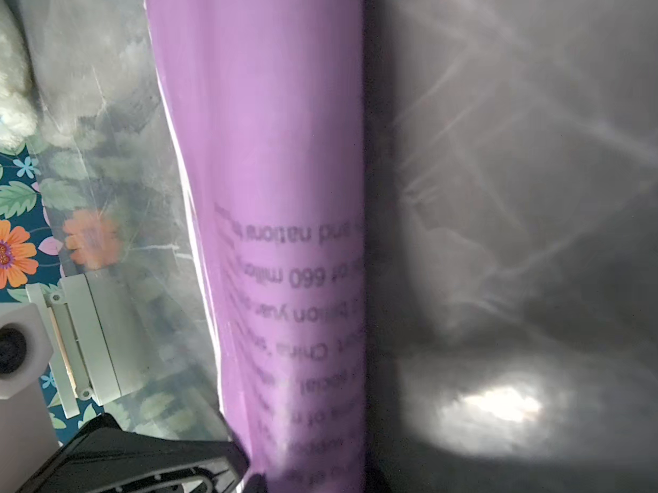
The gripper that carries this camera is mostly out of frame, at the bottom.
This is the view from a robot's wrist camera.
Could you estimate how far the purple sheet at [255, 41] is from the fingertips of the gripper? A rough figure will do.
95 mm

